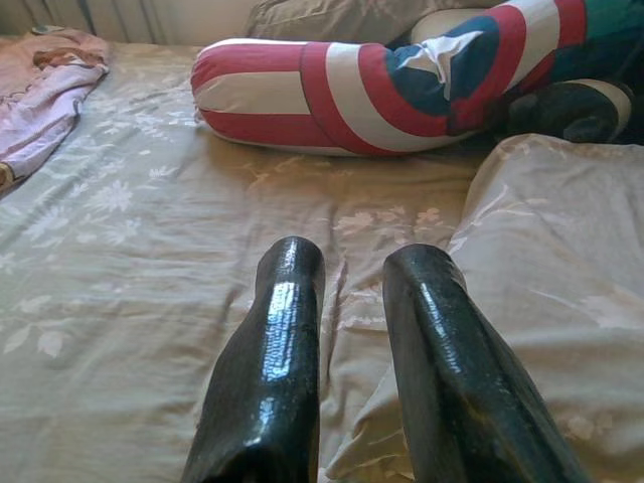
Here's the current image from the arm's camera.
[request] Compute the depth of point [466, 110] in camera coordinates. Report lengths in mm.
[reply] ~729 mm
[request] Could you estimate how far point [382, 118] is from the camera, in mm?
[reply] ~718 mm
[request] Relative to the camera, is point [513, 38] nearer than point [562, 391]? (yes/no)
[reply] no
